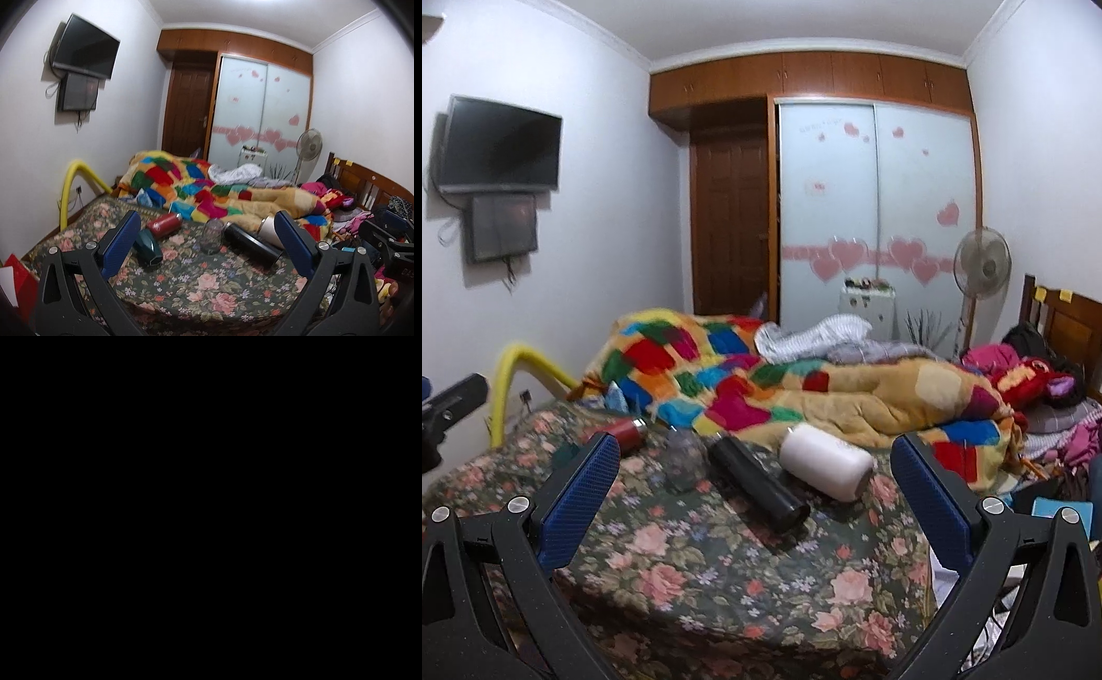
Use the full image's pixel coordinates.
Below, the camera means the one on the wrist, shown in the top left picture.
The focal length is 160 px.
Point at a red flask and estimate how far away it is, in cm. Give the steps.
Position in the image: (164, 227)
Endpoints: (160, 215), (169, 234)
Apparent size = sqrt((169 - 160)^2 + (234 - 215)^2) = 21 px
Actual size: about 6.4 cm
Distance = focal length * actual size / apparent size = 160 * 6.4 / 21 = 48.8 cm
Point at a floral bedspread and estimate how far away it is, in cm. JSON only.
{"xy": [207, 289], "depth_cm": 29.8}
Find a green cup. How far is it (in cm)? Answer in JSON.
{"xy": [149, 248], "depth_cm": 34.1}
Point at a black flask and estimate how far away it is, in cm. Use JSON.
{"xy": [253, 244], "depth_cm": 39.8}
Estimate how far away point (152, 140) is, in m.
2.701
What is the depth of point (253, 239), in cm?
41.0
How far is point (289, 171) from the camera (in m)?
2.242
